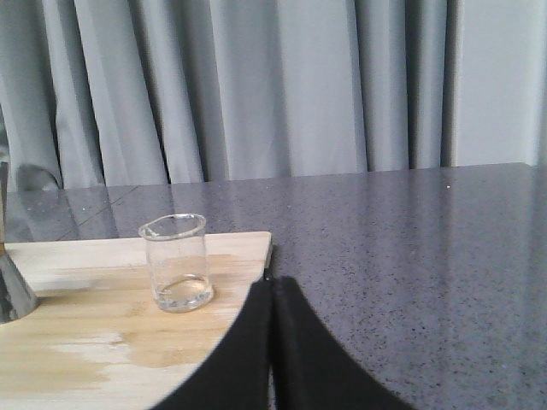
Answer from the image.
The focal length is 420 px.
> Which of the surface at (461, 344) and the surface at (353, 25) is at the front, depth-wise?
the surface at (461, 344)
> i need the depth for the surface at (497, 53)
I'd say 66.1 centimeters.
> how far away is the surface at (55, 332) from the camera in this shot
Around 29.6 centimeters.
> Camera-to-surface at (361, 67) range?
Maybe 70.3 centimeters.
